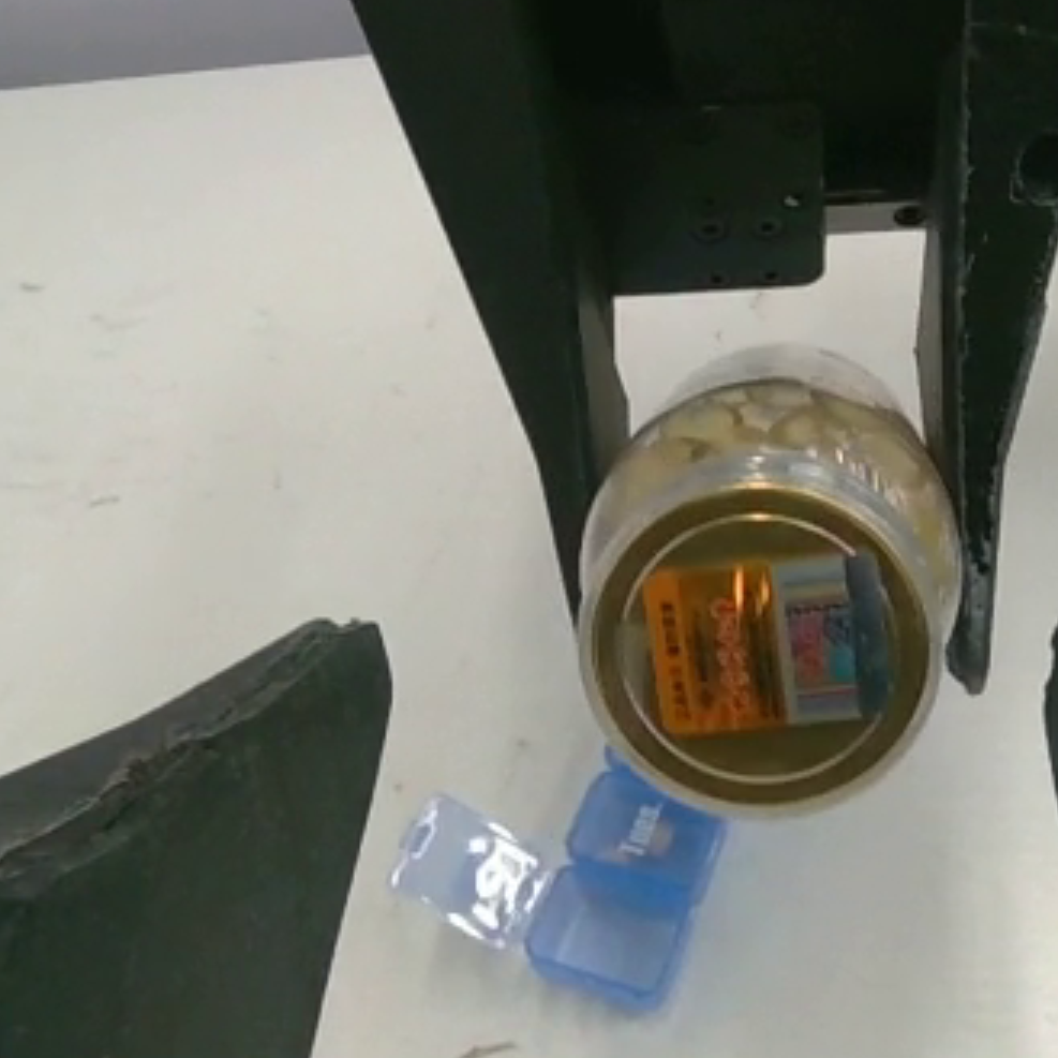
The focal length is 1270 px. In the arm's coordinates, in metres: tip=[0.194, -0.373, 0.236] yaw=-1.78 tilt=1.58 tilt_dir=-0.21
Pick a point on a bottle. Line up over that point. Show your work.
Bottle: pixel (766, 554)
Going straight down, the gripper lands at: (709, 654)
Offset right in the image ≈ 0.009 m
Offset up in the image ≈ -0.001 m
Image right, in the arm's axes = (cos(yaw), sin(yaw)) = (cos(-1.78), sin(-1.78)) = (-0.208, -0.978)
Image up, in the arm's axes = (-sin(yaw), cos(yaw)) = (0.978, -0.208)
Move = offset right × image right + offset up × image up = 0.009 × (-0.208, -0.978) + (-0.001) × (0.978, -0.208) = (-0.003, -0.009) m
New position = tip + move = (0.194, -0.373) + (-0.003, -0.009) = (0.191, -0.382) m
Distance to move = √((-0.003)² + (-0.009)²) = 0.009 m
Lined up before the move (within 0.02 m)? 0.009 < 0.02, so yes
